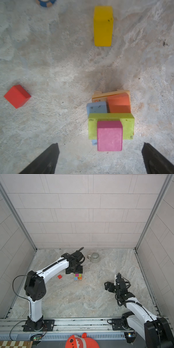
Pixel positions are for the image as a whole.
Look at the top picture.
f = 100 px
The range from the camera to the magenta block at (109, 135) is 10.8 centimeters.
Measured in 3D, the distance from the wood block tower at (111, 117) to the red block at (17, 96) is 17.6 centimeters.
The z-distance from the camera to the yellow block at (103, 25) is 15.0 centimeters.
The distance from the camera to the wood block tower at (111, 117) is 12.2 centimeters.
